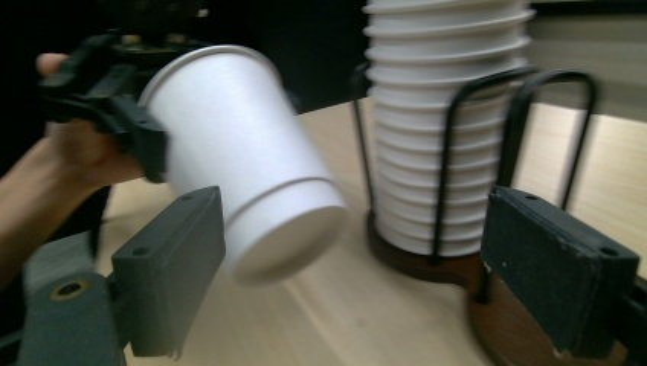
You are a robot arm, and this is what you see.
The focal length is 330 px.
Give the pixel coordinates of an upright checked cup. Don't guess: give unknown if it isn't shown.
unknown
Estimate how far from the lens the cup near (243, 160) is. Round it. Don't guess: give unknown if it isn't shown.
Depth: 13 centimetres.
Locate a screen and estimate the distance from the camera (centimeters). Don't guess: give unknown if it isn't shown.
unknown
